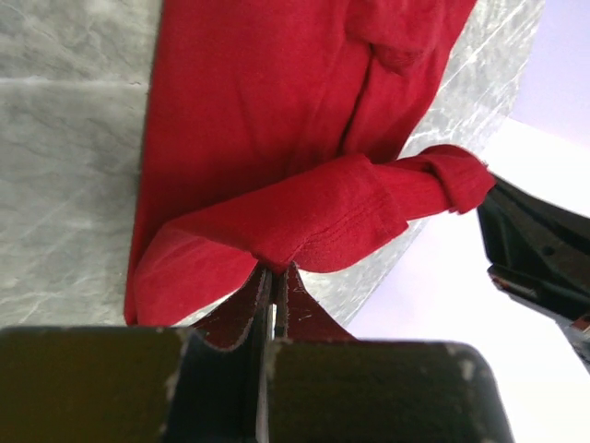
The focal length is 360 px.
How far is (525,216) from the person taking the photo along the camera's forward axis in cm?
25.4

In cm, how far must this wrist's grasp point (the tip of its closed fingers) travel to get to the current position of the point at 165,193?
7.4

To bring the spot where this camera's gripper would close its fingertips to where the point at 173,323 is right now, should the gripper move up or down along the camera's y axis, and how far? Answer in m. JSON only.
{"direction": "down", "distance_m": 0.045}

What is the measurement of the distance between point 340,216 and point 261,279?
0.240 ft

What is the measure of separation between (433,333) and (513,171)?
357 millimetres

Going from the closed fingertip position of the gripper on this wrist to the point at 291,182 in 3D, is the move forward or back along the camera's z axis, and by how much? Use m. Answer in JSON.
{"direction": "forward", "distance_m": 0.034}

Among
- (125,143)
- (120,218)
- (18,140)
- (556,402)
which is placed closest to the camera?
(18,140)

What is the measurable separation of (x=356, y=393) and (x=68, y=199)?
0.529ft

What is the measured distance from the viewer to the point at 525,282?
0.871 ft

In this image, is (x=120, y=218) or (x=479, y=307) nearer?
(x=120, y=218)

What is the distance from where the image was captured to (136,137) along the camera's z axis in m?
0.160

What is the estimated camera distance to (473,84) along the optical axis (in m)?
0.439

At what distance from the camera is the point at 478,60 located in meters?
0.407

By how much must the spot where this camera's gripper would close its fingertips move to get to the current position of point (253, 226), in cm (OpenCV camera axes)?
(-1.1, -1.7, 0.2)

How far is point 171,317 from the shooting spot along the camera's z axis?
22.3 centimetres

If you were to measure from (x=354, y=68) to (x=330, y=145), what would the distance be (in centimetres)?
5.1

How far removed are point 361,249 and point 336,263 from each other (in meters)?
0.017

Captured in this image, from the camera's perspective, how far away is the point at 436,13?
238 mm

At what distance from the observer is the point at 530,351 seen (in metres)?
0.624

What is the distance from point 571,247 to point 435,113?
222 millimetres

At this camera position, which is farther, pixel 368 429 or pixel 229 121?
pixel 229 121

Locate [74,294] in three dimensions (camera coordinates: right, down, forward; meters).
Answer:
(-0.113, 0.037, 0.184)

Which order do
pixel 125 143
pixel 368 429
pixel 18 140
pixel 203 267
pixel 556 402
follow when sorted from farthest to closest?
pixel 556 402
pixel 203 267
pixel 125 143
pixel 18 140
pixel 368 429

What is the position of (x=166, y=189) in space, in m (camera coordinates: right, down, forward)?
(-0.063, -0.017, 0.180)

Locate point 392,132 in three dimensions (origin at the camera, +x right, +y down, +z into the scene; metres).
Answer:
(0.081, -0.075, 0.297)

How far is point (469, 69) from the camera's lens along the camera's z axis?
1.322 ft
